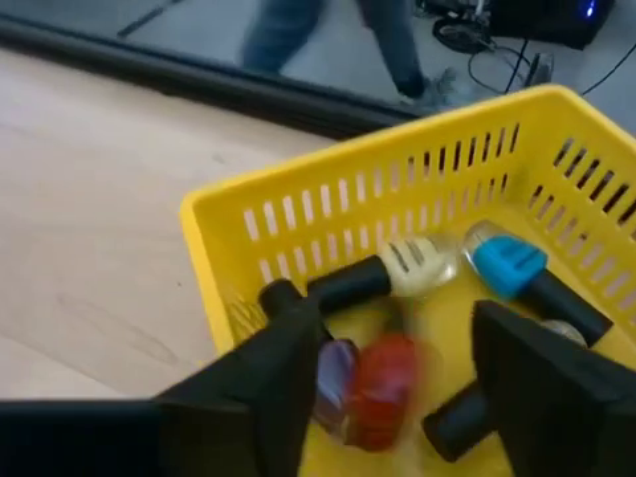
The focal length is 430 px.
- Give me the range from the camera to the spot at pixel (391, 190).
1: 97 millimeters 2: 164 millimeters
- 2: 164 millimeters
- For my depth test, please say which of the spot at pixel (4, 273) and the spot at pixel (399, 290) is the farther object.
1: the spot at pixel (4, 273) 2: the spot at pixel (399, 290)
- 1: the spot at pixel (4, 273)
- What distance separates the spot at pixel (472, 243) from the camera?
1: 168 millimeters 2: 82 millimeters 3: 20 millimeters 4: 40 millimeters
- 1: 168 millimeters
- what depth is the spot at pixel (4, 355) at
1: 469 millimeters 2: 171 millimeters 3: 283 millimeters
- 2: 171 millimeters
